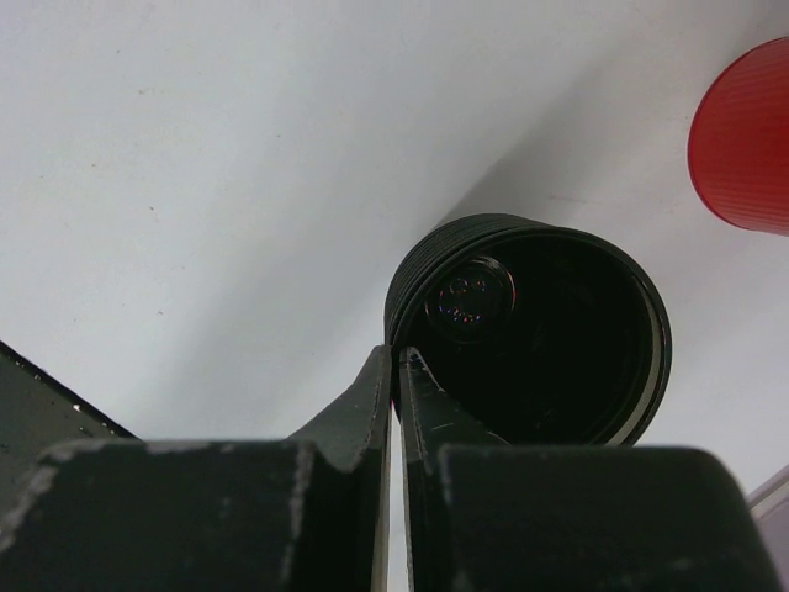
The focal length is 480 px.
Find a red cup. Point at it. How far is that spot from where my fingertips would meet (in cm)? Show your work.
Where the fingertips would meet: pixel (396, 354), depth ≈ 14.9 cm
Red cup: pixel (737, 147), depth ≈ 23.8 cm
Ahead = object depth - fingertip depth = 23.8 - 14.9 = 8.9 cm
Right of the fingertips ≈ 17.0 cm
Down from the fingertips ≈ -9.3 cm
Total distance = √(ahead² + right² + down²) = √(8.9² + 17.0² + (-9.3)²) = 21.3 cm
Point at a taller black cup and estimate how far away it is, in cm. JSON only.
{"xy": [533, 320], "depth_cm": 23.2}
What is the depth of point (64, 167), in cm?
27.6
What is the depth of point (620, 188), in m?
0.283
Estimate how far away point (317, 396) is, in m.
0.319
